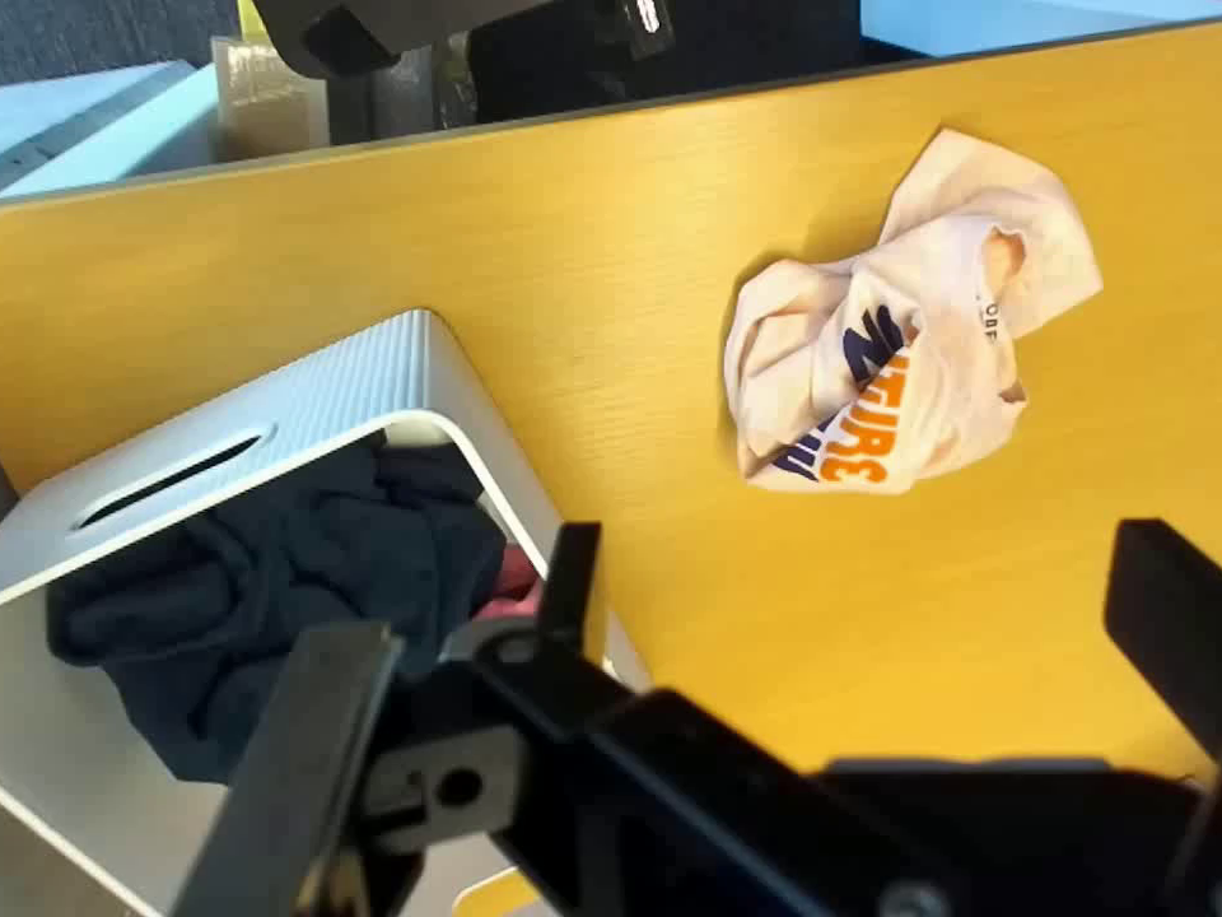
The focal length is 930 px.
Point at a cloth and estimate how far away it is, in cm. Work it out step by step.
Location: (875, 390)
Edge pixels: (739, 468), (1074, 209)
Size in the image = √((1074 - 739)² + (468 - 209)²) = 423 px
Actual size ≈ 26.9 cm
Distance = focal length · actual size / size in the image = 930 · 26.9 / 423 = 59.1 cm
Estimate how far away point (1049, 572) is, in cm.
74.8
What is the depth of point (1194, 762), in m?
0.917
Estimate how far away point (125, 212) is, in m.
0.491
